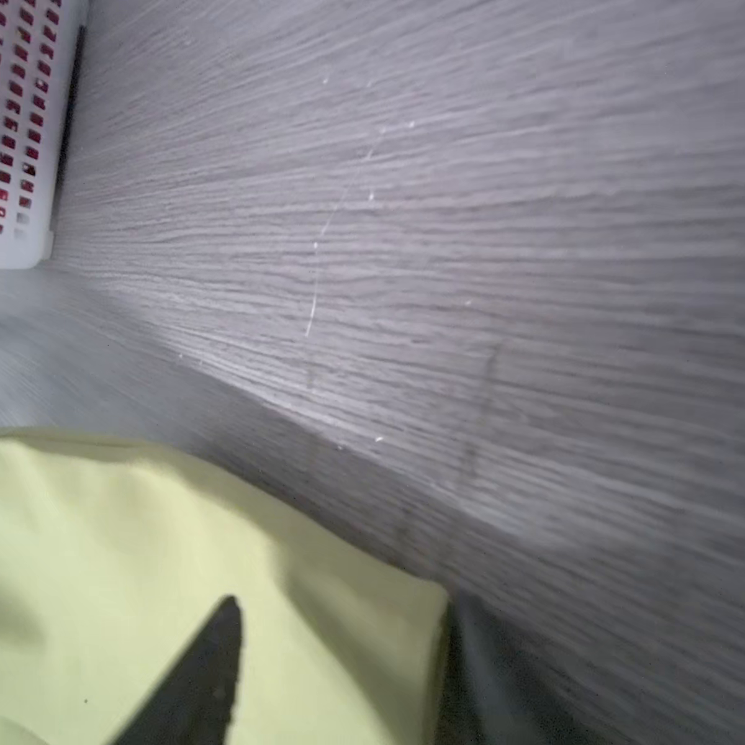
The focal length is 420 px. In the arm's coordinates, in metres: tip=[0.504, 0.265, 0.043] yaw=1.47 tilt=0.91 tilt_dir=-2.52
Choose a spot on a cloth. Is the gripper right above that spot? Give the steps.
Cloth: pixel (6, 570)
Where the gripper would land: (397, 590)
Offset right in the picture ~ -0.171 m
Offset up in the picture ~ -0.014 m (as if seen from straight overhead; perspective puts the point's pixel above the landing spot)
Picture right, in the arm's axes = (cos(yaw), sin(yaw)) = (cos(1.47), sin(1.47)) = (0.101, 0.995)
Picture up, in the arm's axes = (-sin(yaw), cos(yaw)) = (-0.995, 0.101)
Move = offset right * picture right + offset up * picture up = -0.171 * (0.101, 0.995) + (-0.014) * (-0.995, 0.101) = (-0.003, -0.172) m
Target = tip + move = (0.504, 0.265) + (-0.003, -0.172) = (0.501, 0.093) m
Distance to move = sqrt((-0.003)**2 + (-0.172)**2) = 0.172 m
Lined up (within 0.02 m)? 0.172 >= 0.02, so no
